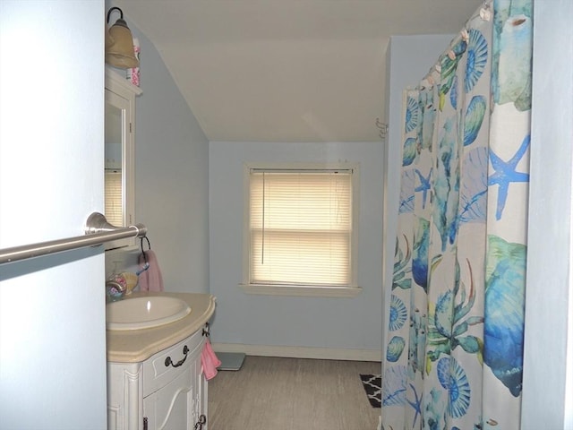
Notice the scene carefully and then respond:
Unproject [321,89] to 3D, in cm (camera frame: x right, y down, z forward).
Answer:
(25, -90, 281)

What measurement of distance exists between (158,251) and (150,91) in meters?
1.01

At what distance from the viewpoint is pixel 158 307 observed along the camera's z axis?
1.89 metres

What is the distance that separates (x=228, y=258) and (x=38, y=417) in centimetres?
306

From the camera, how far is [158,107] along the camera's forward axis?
2539 mm

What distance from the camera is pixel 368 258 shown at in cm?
347

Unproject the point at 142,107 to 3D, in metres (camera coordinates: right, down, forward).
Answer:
(-0.85, -0.63, 2.31)

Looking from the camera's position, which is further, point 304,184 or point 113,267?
point 304,184

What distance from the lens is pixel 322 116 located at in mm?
3104

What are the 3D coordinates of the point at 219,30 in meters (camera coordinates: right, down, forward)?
(-0.39, -1.08, 2.27)

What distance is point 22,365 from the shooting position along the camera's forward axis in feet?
1.71

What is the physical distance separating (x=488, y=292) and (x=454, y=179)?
46 centimetres

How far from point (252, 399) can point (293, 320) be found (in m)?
0.91

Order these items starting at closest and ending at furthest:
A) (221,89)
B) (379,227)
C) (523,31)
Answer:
1. (523,31)
2. (221,89)
3. (379,227)

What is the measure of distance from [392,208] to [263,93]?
1.31 m

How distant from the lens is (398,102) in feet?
7.34

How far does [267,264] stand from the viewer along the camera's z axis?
3.60 meters

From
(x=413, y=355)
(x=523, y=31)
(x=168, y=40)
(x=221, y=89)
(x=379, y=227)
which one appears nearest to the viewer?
(x=523, y=31)

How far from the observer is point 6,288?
0.49 metres

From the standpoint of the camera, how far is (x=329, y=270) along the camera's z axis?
3.54m

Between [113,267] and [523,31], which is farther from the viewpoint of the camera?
[113,267]

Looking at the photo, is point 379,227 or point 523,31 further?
point 379,227

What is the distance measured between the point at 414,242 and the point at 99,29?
1.49m
